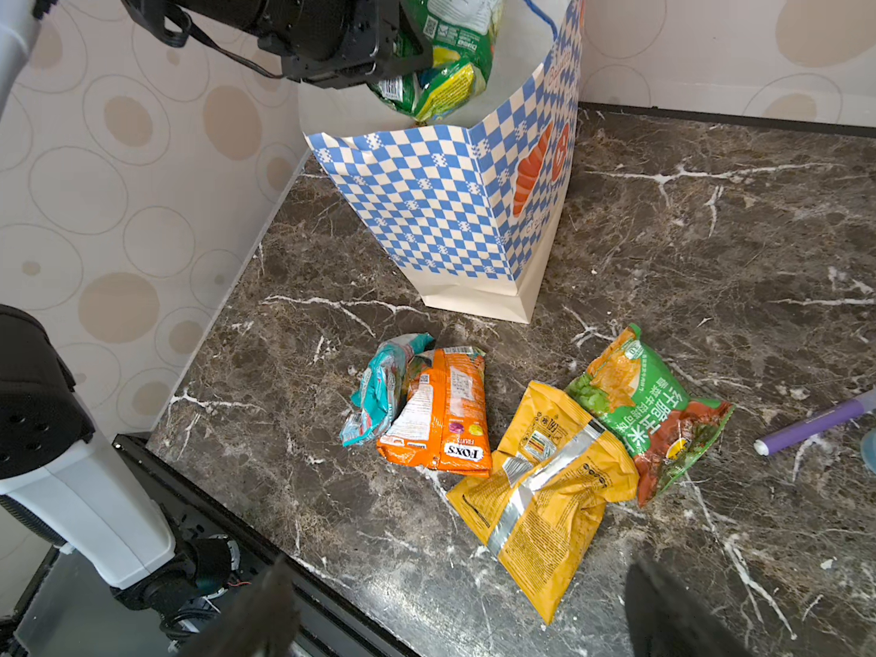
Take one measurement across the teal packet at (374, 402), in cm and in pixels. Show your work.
True size ≈ 14.0 cm
Endpoints: (354, 444), (409, 334)
Size in pixels = √((409 - 354)² + (444 - 334)²) = 123 px
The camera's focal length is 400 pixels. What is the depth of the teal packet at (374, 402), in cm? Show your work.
Distance from the camera = focal length × true size / size in pixels = 400 × 14.0 / 123 = 45.5 cm
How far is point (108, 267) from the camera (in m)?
0.589
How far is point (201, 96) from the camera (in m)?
0.631
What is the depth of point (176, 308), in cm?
69.0
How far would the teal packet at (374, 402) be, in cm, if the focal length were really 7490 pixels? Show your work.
Distance from the camera = focal length × true size / size in pixels = 7490 × 14.0 / 123 = 852.5 cm
